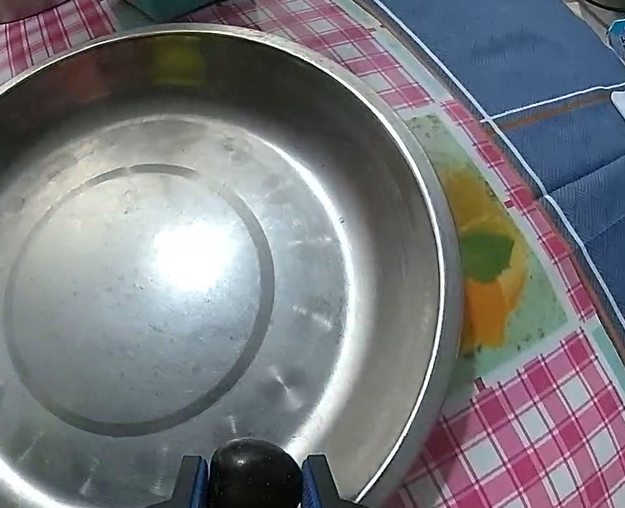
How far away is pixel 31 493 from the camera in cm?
12.2

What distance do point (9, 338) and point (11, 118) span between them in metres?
0.10

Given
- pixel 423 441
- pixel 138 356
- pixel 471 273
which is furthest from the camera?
pixel 471 273

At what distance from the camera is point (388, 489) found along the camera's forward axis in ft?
0.36

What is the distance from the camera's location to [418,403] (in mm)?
120

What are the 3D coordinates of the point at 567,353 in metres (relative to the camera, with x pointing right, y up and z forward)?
(0.110, -0.035, 0.163)

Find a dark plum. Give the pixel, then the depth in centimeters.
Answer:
[255, 495], 9.7 centimeters

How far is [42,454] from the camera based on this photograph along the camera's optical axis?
0.13 m

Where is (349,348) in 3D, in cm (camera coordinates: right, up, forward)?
(1.3, -3.3, 15.4)

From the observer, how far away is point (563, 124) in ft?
0.72

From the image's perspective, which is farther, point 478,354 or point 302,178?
point 302,178

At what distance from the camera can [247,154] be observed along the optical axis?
0.19 m

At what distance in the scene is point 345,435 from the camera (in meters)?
0.13

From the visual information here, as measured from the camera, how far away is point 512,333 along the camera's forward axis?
0.17 metres

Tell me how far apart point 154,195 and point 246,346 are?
0.249 ft

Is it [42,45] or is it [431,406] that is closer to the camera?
[431,406]

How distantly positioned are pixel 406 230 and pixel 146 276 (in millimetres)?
99

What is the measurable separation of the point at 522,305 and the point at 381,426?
0.09 m
